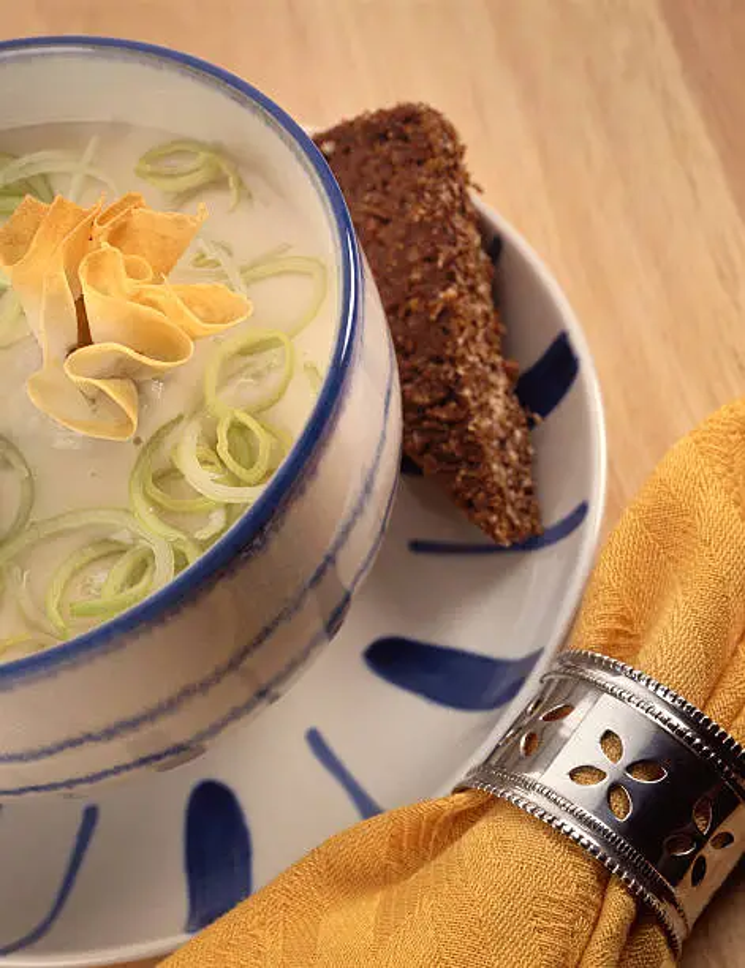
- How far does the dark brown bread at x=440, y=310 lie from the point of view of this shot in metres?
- 0.37 m
